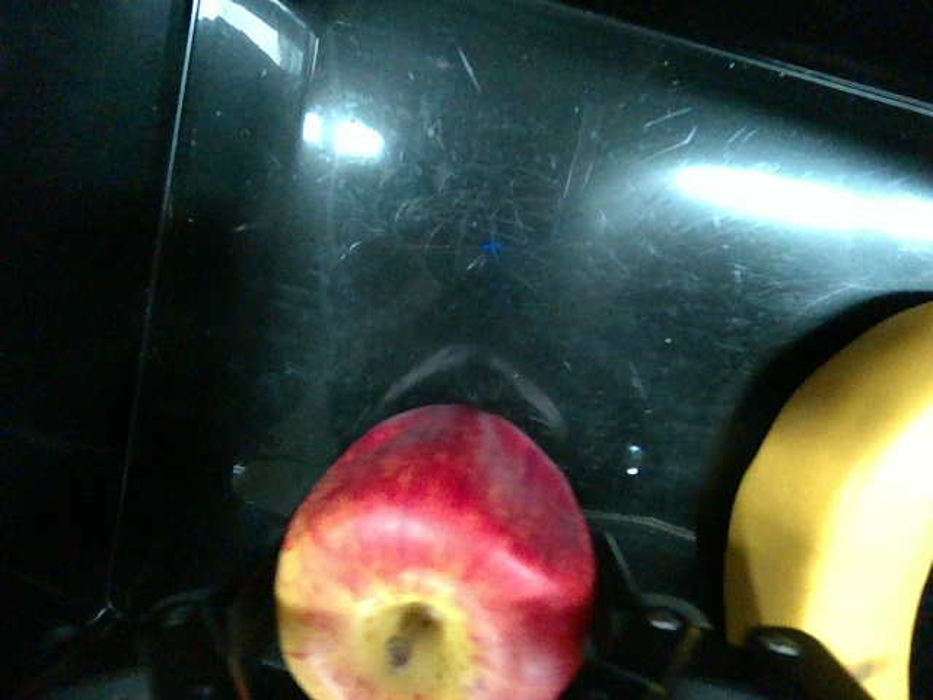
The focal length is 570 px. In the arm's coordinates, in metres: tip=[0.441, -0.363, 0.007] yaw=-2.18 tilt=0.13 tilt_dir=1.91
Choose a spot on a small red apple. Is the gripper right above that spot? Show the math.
Small red apple: at (439, 563)
Spot straight below the gripper: (435, 570)
Error right in the picture ≈ 0.008 m
Error up in the picture ≈ 0.027 m
Picture right, in the arm's axes = (cos(yaw), sin(yaw)) = (cos(-2.18), sin(-2.18)) = (-0.572, -0.820)
Picture up, in the arm's axes = (-sin(yaw), cos(yaw)) = (0.820, -0.572)
Move = error right × picture right + error up × picture up = 0.008 × (-0.572, -0.820) + 0.027 × (0.820, -0.572) = (0.018, -0.022) m
Goal = tip + move = (0.441, -0.363) + (0.018, -0.022) = (0.459, -0.385) m
Length of the move = √(0.018² + (-0.022)²) = 0.028 m
Lined up (within 0.02 m)? 0.028 ≥ 0.02, so no
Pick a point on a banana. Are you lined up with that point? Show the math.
Banana: at (844, 496)
Spot straight below the gripper: (435, 570)
Error right in the picture ≈ 0.097 m
Error up in the picture ≈ 0.035 m
Picture right, in the arm's axes = (cos(yaw), sin(yaw)) = (cos(-2.18), sin(-2.18)) = (-0.572, -0.820)
Picture up, in the arm's axes = (-sin(yaw), cos(yaw)) = (0.820, -0.572)
Move = error right × picture right + error up × picture up = 0.097 × (-0.572, -0.820) + 0.035 × (0.820, -0.572) = (-0.027, -0.100) m
Goal = tip + move = (0.441, -0.363) + (-0.027, -0.100) = (0.414, -0.463) m
Length of the move = √((-0.027)² + (-0.100)²) = 0.104 m
Lined up (within 0.02 m)? 0.104 ≥ 0.02, so no
